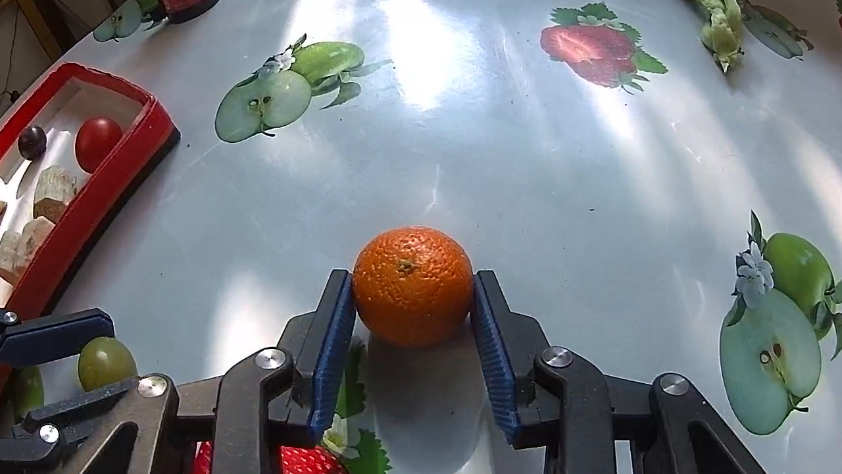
The breadth of the orange is about 0.034m.
Measured from the camera, the closer of the orange and the red-rimmed white tray is the orange.
The Euclidean distance from the red-rimmed white tray at x=75, y=93 to the orange at x=412, y=278 measures 0.344m.
